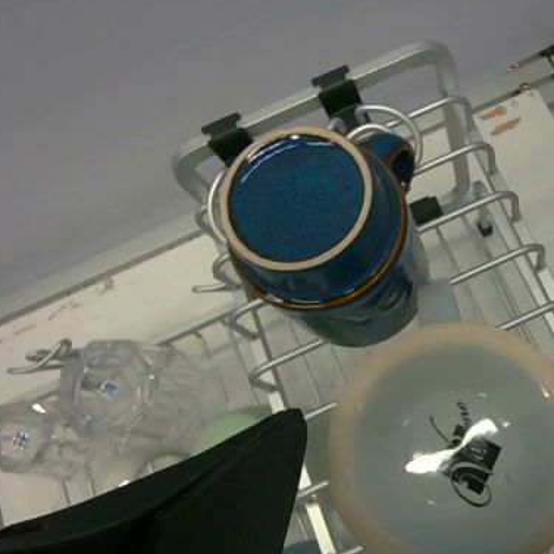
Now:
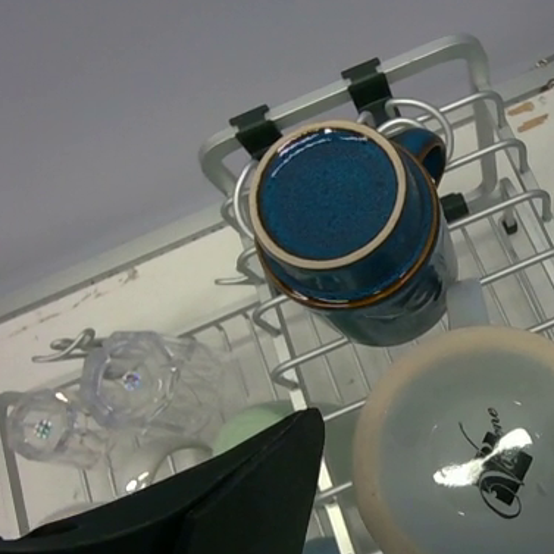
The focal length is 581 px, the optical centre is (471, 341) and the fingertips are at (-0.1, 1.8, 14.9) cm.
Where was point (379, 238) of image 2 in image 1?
[348, 240]
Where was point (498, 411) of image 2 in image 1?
[467, 405]
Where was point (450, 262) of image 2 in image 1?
[420, 262]
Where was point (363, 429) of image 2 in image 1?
[337, 424]
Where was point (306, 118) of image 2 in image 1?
[278, 125]
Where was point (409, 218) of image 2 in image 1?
[376, 219]
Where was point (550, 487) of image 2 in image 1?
[517, 475]
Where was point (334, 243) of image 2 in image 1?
[304, 245]
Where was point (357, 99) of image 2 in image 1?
[328, 106]
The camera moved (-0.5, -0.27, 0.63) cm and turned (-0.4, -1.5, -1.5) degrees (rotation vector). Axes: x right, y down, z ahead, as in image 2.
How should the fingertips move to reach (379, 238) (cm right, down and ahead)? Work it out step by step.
Same point in image 1: (348, 240)
Lens distortion: small
Corrected for the turn = (348, 240) rotated by (0.4, 1.5, 1.5) degrees = (366, 233)
Disparity in x = 366 - 379 = -13 px
Pixels from centre = 366 - 471 = -105 px
Depth = (focal length * move right - pixels from centre * move ahead) / disparity = (581 * (-0.5) - (-105) * 0.63) / (-13) = (-290.5 - (-66.15)) / (-13) = -224.35 / (-13) = 17.3 cm
Right of the camera = (x - centre x) * depth / focal length = (379 - 471) * 17.3 / 581 = -2.7 cm
Down from the camera = (y - centre y) * depth / focal length = (238 - 341) * 17.3 / 581 = -3.1 cm
From the fingertips = (right, down, depth) - fingertips = (-2.7, -3.1, 17.3) - (-0.1, 1.8, 14.9) = (-2.6, -4.9, 2.4) cm
Is that point where the fingertips would close? no
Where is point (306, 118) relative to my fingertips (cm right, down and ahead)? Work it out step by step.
Same point in image 1: (278, 125)
Lens distortion: small
Corrected for the turn = (278, 125) rotated by (0.4, 1.5, 1.5) degrees = (300, 117)
Disparity in x = 300 - 306 = -6 px, too small to triangulate
Estimated depth ≈ 28.1 cm
Right of the camera ≈ -8.1 cm
Down from the camera ≈ -10.9 cm
From the fingertips = (right, down, depth) - fingertips = (-8.1, -10.9, 28.1) - (-0.1, 1.8, 14.9) = (-8.0, -12.7, 13.2) cm
Is that point where the fingertips would close? no
